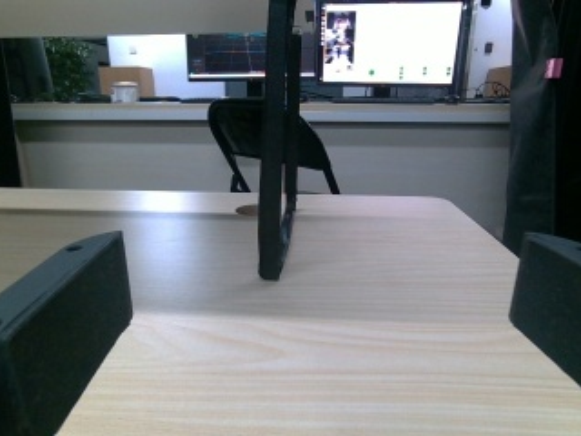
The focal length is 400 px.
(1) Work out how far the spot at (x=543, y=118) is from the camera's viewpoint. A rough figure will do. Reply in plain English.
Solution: From the lens, the spot at (x=543, y=118) is about 4 feet away.
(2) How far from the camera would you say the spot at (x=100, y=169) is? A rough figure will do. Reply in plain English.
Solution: The range from the camera to the spot at (x=100, y=169) is 6 feet.
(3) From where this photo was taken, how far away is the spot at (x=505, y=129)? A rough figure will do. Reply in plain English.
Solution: Judging by eye, the spot at (x=505, y=129) is 5 feet from the camera.
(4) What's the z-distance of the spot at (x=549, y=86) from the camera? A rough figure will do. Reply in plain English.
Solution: The camera sees the spot at (x=549, y=86) at a depth of 4 feet.
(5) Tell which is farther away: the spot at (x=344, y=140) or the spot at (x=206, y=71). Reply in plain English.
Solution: Given the spot at (x=344, y=140) and the spot at (x=206, y=71), the farther one from the lens is the spot at (x=206, y=71).
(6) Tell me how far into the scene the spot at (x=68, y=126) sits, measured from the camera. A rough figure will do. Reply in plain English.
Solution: The camera's distance to the spot at (x=68, y=126) comes out to 5 feet.
